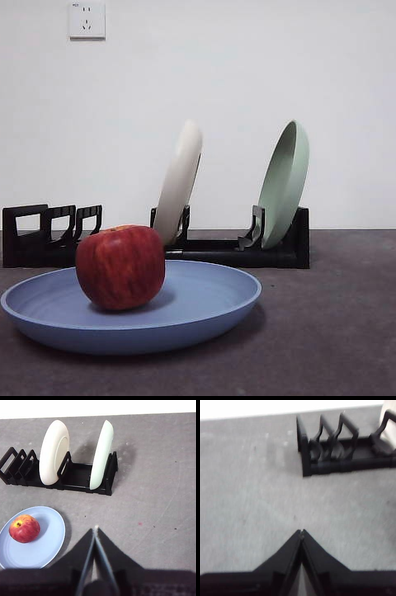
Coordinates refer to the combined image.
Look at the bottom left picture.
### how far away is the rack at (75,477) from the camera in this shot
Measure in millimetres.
Looks like 633 millimetres.

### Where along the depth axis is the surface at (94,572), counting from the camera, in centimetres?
Depth: 45 centimetres.

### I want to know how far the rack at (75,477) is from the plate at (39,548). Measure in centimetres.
roughly 26 centimetres

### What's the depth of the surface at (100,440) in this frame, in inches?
It's about 17 inches away.

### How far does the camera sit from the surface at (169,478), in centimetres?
Around 58 centimetres.

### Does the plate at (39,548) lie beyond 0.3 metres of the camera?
Yes

